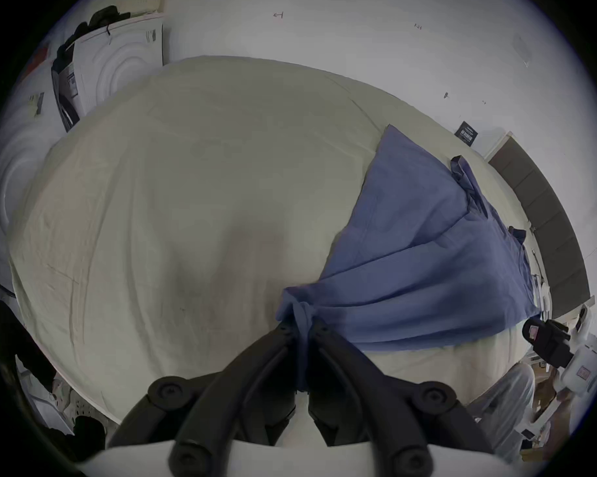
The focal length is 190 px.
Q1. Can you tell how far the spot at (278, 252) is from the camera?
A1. approximately 13.7 centimeters

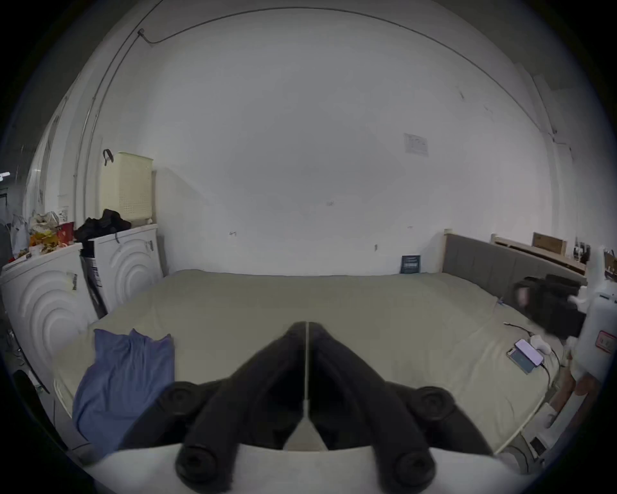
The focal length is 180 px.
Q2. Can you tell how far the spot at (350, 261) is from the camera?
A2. approximately 122.1 centimeters

